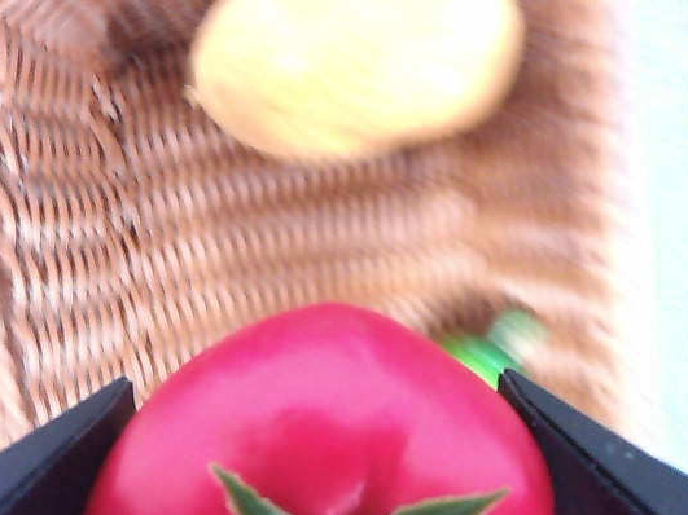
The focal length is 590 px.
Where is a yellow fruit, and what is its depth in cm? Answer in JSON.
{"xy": [356, 44], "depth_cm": 15.5}
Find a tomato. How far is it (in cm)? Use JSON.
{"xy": [321, 443], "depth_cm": 8.0}
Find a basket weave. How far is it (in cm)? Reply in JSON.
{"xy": [88, 262], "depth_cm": 21.2}
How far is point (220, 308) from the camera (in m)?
0.233
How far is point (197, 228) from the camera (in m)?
0.229
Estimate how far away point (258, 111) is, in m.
0.166
